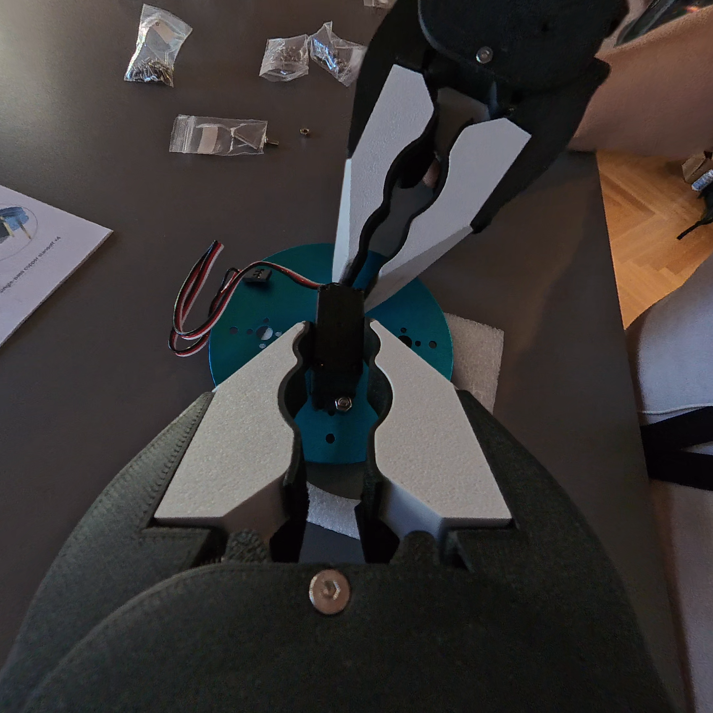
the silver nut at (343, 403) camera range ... 149 mm
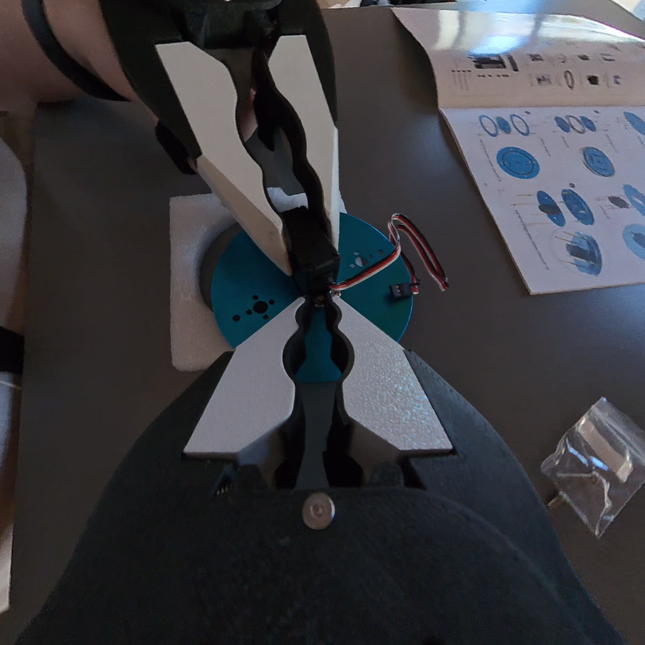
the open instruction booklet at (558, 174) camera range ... 243 mm
